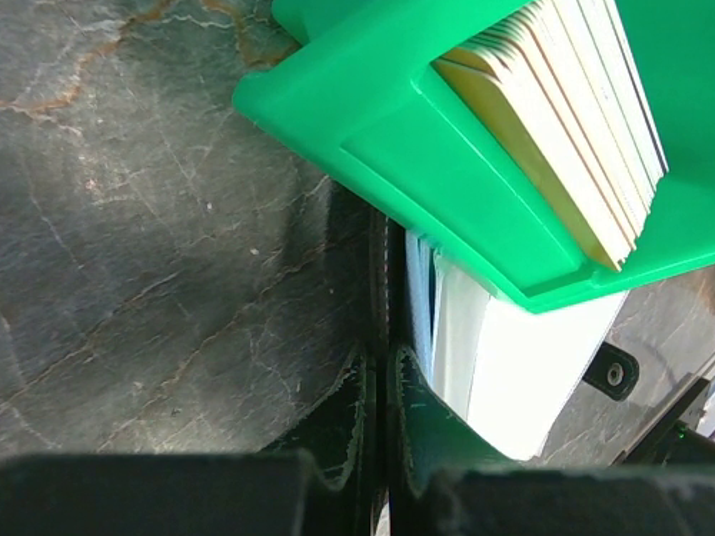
How far back from pixel 682,170 is pixel 698,378 along the optical axis? In centimeters, please. Answer: 37.5 cm
Can you estimate how far pixel 442,520 is from pixel 77,239? In centimeters, please. Answer: 9.7 cm
Check which of pixel 674,409 and pixel 77,239 is farther from the camera. Answer: pixel 674,409
If I'm looking through this camera, how far away is pixel 442,520? In centimeters, please. Answer: 3.2 cm
Let me know the depth of pixel 468,76. In centimeters, please. Answer: 8.9 cm
